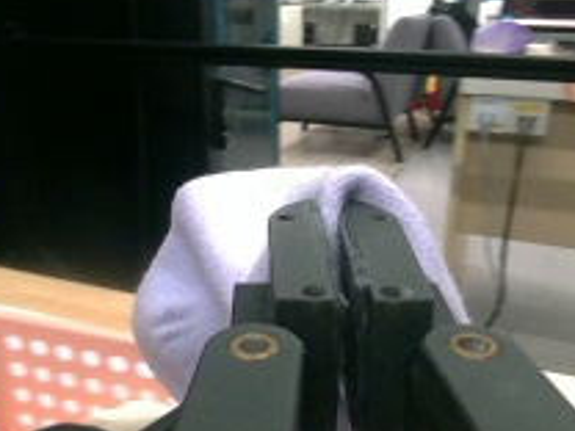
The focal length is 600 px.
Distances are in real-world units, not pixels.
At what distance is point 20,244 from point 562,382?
1400 millimetres

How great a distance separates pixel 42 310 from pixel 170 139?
39.00 inches

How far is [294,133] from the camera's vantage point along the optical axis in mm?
4029

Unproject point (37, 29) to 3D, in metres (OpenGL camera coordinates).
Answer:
(-0.585, 0.437, -1.400)

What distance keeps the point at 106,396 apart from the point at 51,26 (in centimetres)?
129.6

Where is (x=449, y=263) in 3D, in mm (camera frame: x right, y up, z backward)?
(417, -125, -1554)

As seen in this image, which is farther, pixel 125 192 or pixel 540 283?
pixel 540 283

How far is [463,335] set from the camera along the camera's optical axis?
73mm

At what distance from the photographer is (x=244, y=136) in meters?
1.821

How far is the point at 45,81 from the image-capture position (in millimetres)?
1425

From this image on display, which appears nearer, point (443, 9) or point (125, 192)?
point (125, 192)

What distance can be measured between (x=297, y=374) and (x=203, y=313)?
62mm

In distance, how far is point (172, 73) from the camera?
1.403 m

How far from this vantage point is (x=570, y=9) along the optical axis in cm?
159.0

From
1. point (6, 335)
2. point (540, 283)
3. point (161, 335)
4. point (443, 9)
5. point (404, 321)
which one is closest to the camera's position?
point (404, 321)

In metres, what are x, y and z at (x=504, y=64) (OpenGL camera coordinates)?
(0.385, 0.267, -1.071)

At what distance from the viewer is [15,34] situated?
1.391 meters

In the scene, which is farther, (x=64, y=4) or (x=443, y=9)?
(x=443, y=9)

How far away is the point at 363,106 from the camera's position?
3373 millimetres

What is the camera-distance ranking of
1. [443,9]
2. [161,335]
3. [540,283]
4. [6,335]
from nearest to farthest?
1. [161,335]
2. [6,335]
3. [540,283]
4. [443,9]

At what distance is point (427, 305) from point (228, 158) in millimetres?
1625

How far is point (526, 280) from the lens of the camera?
6.844 ft

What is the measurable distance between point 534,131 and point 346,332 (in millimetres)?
1405
